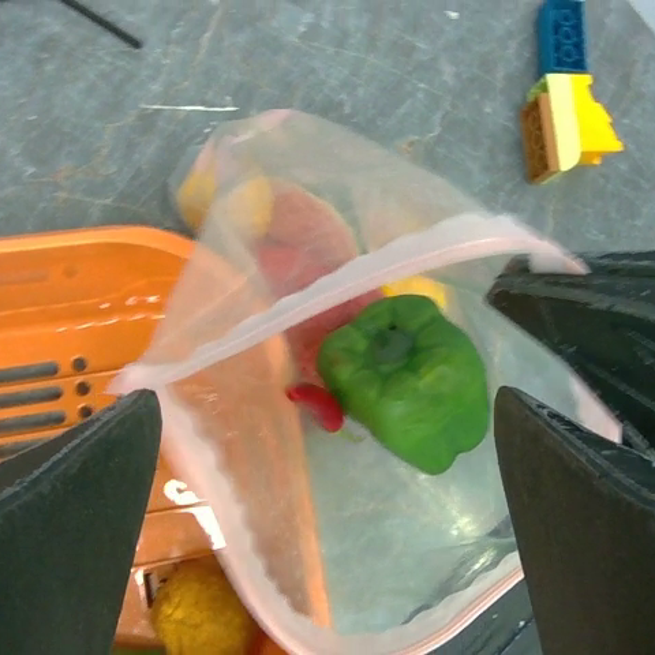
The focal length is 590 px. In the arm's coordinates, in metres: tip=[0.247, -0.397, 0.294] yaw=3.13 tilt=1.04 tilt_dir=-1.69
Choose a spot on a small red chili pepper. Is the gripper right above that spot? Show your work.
Small red chili pepper: at (313, 396)
Spot straight below the gripper: (259, 411)
Error right in the picture ≈ 0.015 m
Error up in the picture ≈ 0.005 m
Picture right, in the arm's axes = (cos(yaw), sin(yaw)) = (cos(3.13), sin(3.13)) = (-1.000, 0.012)
Picture up, in the arm's axes = (-sin(yaw), cos(yaw)) = (-0.012, -1.000)
Move = error right * picture right + error up * picture up = 0.015 * (-1.000, 0.012) + 0.005 * (-0.012, -1.000) = (-0.015, -0.005) m
New position = tip + move = (0.247, -0.397) + (-0.015, -0.005) = (0.232, -0.402) m
Distance to move = sqrt((-0.015)^2 + (-0.005)^2) = 0.016 m
Lined up (within 0.02 m)? 0.016 < 0.02, so yes
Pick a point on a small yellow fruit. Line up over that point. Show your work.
Small yellow fruit: at (205, 624)
Spot straight below the gripper: (259, 411)
Error right in the picture ≈ -0.034 m
Error up in the picture ≈ -0.123 m
Picture right, in the arm's axes = (cos(yaw), sin(yaw)) = (cos(3.13), sin(3.13)) = (-1.000, 0.012)
Picture up, in the arm's axes = (-sin(yaw), cos(yaw)) = (-0.012, -1.000)
Move = error right * picture right + error up * picture up = -0.034 * (-1.000, 0.012) + (-0.123) * (-0.012, -1.000) = (0.035, 0.123) m
New position = tip + move = (0.247, -0.397) + (0.035, 0.123) = (0.282, -0.274) m
Distance to move = sqrt(0.035^2 + 0.123^2) = 0.128 m
Lined up before moving (within 0.02 m)? 0.128 >= 0.02, so no
